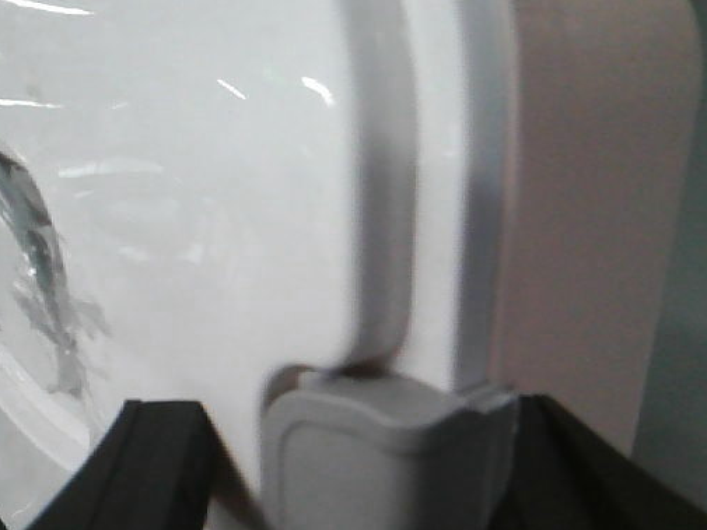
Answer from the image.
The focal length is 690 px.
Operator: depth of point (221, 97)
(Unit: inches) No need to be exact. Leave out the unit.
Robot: 4
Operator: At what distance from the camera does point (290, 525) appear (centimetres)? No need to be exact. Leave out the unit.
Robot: 10
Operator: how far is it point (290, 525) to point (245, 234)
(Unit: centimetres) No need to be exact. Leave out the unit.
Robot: 4
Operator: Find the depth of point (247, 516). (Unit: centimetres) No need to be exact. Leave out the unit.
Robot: 12
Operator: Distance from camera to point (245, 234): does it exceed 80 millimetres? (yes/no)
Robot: Yes
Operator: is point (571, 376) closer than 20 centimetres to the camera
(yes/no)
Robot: Yes
